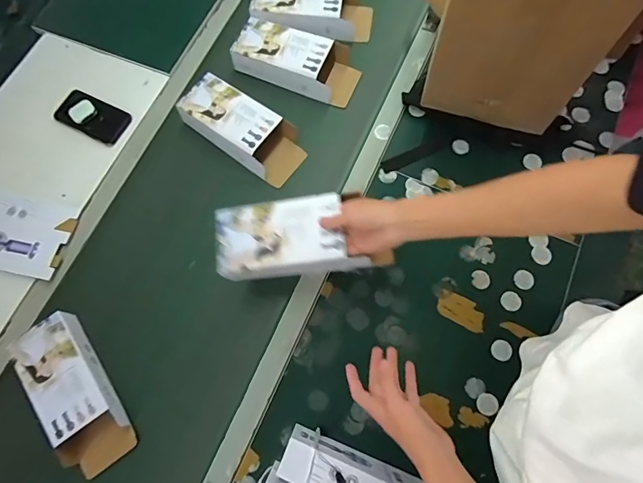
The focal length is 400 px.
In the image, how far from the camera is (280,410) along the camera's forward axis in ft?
2.117

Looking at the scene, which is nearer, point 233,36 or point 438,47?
point 438,47

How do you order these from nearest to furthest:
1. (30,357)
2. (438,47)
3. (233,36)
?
1. (438,47)
2. (30,357)
3. (233,36)

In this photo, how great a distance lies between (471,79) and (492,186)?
265 mm

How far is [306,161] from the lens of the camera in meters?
0.780

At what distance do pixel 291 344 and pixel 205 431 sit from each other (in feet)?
0.714

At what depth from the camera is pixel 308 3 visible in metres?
0.809

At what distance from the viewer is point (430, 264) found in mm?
710

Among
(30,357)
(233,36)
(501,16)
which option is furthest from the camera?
(233,36)

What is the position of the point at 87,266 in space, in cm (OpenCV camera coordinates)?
(-40.4, 4.3, 68.5)

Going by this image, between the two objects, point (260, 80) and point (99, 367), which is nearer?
point (99, 367)

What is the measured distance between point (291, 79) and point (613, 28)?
0.516 meters

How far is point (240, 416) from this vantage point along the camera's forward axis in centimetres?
65.1

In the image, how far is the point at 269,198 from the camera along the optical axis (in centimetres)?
75.8

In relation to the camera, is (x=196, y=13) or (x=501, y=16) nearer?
(x=501, y=16)

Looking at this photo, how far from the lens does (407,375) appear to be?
1.720ft

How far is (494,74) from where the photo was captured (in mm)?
585

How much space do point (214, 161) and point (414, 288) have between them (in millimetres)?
452

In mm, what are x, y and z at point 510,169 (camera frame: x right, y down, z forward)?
(361, -138, 757)

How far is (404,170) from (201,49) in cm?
49.3

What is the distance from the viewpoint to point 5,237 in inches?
29.11

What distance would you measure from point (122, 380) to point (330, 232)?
453 millimetres

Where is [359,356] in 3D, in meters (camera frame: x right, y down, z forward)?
(0.064, 0.196, 0.677)
